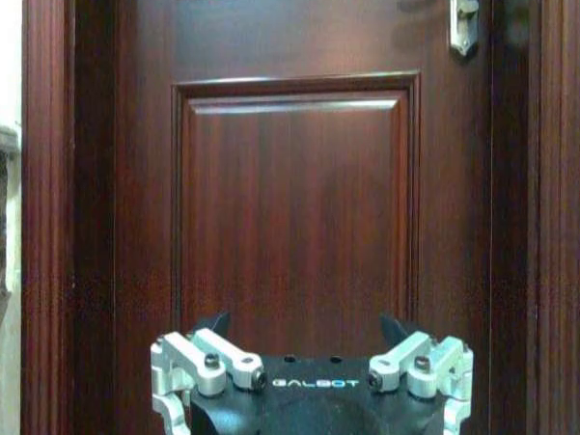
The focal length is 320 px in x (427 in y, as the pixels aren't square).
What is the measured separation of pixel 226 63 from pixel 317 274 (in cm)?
33.4

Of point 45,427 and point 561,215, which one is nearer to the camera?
point 561,215

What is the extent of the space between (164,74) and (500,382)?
694 mm

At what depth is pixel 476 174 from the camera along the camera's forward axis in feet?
1.712

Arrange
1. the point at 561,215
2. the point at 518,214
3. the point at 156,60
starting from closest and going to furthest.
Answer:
the point at 561,215 → the point at 518,214 → the point at 156,60

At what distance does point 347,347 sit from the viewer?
54.6 centimetres

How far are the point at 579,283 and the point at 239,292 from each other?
494mm

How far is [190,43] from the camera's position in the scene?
58.2cm

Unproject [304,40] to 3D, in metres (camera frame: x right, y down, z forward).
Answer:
(0.026, -0.239, 0.559)

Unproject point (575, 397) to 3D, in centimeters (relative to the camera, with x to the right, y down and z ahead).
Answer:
(35.8, 17.0, 38.9)

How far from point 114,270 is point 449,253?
605mm

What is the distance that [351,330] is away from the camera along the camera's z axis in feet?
1.794

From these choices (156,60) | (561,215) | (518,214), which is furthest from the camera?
(156,60)

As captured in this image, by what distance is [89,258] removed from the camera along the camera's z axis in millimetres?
532

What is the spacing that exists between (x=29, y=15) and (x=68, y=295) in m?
0.336

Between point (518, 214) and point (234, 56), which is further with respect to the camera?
point (234, 56)

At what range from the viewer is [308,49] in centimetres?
55.8

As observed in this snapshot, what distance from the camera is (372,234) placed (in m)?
0.544

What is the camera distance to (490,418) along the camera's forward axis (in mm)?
502

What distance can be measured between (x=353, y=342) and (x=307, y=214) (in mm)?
187

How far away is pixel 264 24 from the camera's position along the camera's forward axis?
0.568 meters

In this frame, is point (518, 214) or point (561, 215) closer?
point (561, 215)

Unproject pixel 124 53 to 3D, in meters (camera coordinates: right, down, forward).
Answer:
(-0.317, -0.235, 0.595)
